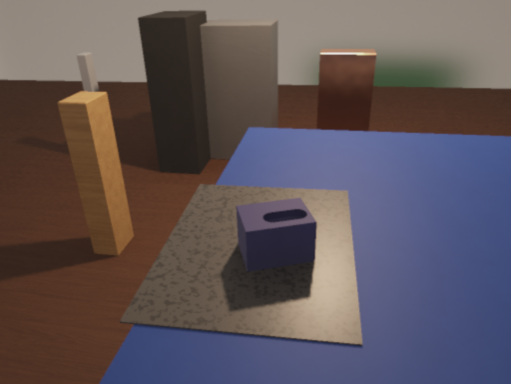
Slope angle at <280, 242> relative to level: 90 deg
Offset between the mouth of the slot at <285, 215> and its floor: 1.3 cm
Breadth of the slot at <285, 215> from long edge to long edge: 3.2 cm
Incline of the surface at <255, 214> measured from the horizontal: 0 deg
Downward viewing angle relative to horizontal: 28 deg
